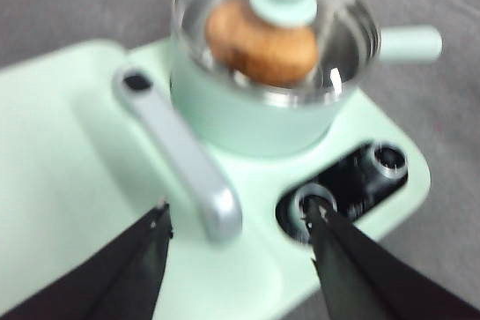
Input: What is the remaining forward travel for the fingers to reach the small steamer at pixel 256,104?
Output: Approx. 14.9 cm
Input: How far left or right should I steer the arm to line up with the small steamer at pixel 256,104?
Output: 1.0 cm to the right
